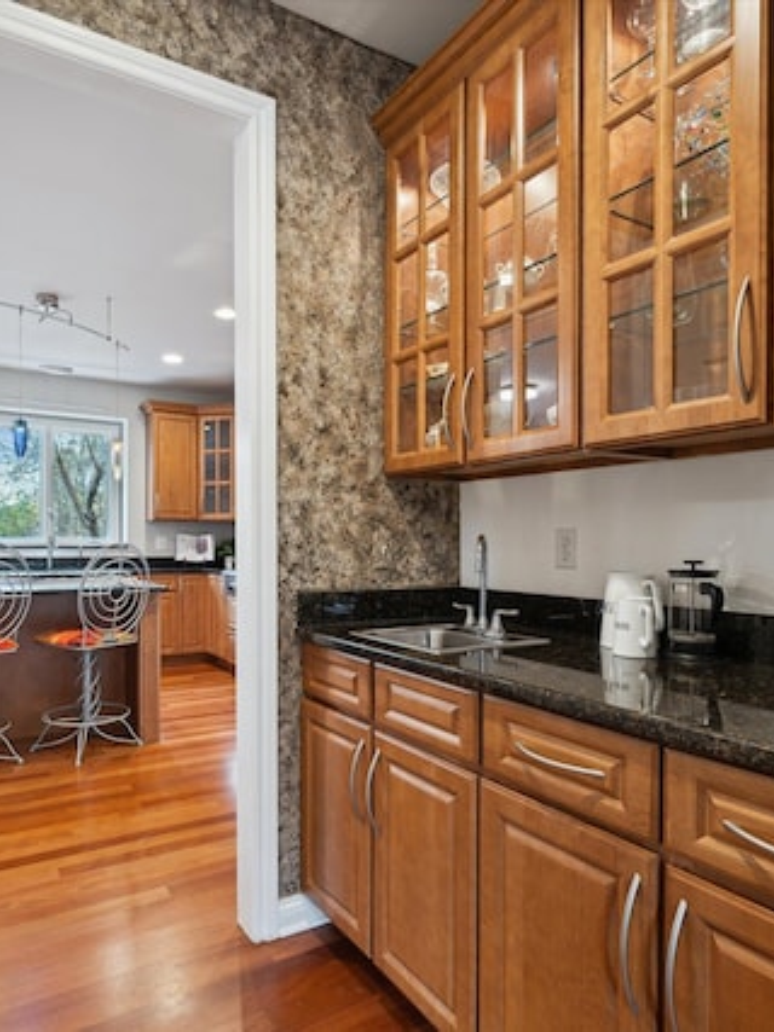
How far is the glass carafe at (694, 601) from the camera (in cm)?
161.8
